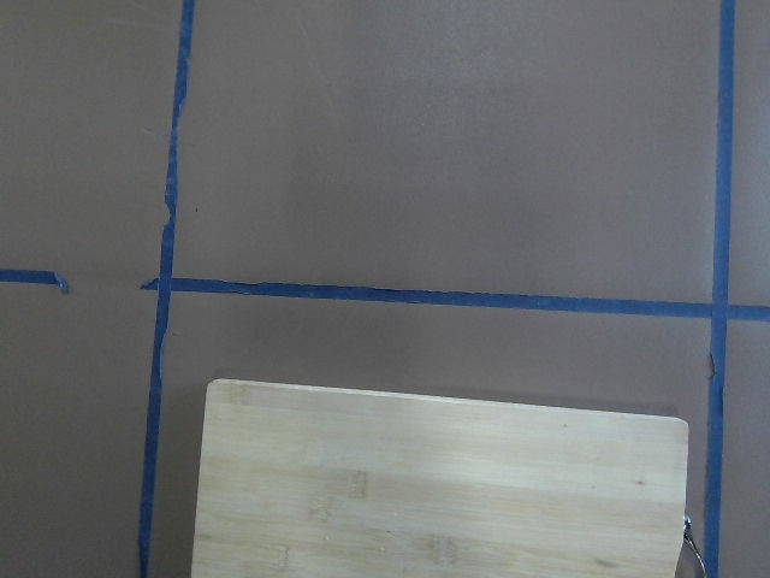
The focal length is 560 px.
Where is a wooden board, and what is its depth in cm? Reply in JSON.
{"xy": [325, 482], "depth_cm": 39.2}
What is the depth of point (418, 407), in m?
0.393
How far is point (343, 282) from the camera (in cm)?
41.5
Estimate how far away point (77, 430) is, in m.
0.426
